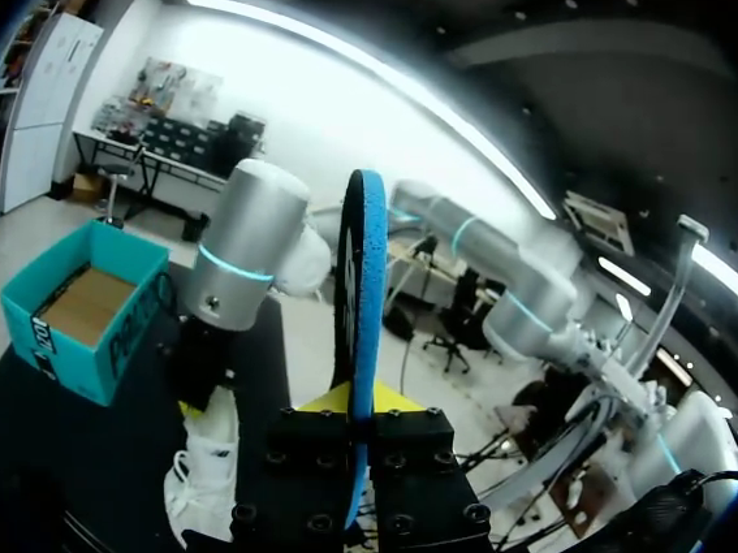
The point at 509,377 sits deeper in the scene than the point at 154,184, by 1.28m.
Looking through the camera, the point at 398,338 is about 2.99m away.
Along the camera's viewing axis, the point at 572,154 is 2.87m out.
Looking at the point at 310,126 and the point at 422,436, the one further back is the point at 310,126.
